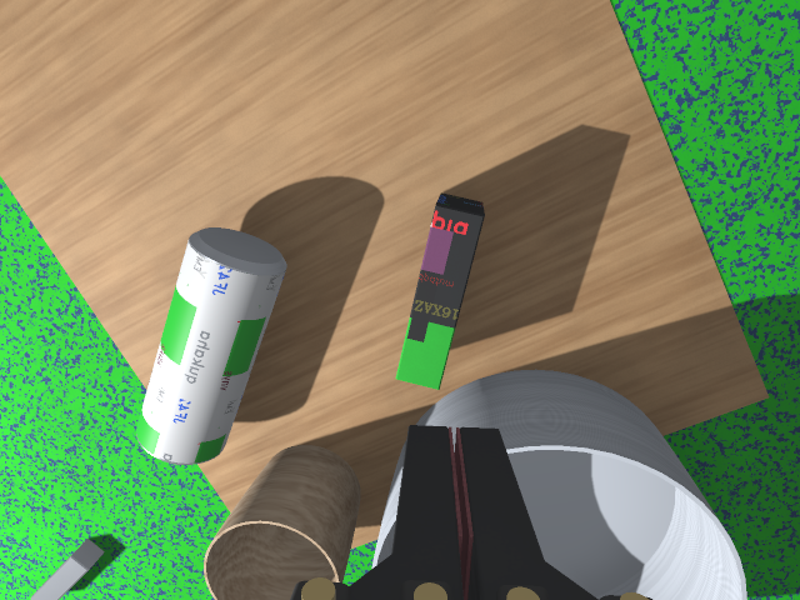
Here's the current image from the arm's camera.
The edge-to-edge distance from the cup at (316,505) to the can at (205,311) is 27 millimetres.
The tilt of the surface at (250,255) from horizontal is 89 degrees.
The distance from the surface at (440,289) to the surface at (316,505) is 144 millimetres.
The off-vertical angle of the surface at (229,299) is 68 degrees.
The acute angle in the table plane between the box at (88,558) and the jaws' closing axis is 48 degrees.
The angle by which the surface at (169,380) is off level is 17 degrees.
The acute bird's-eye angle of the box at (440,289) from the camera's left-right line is 78 degrees.
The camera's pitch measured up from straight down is 18 degrees.
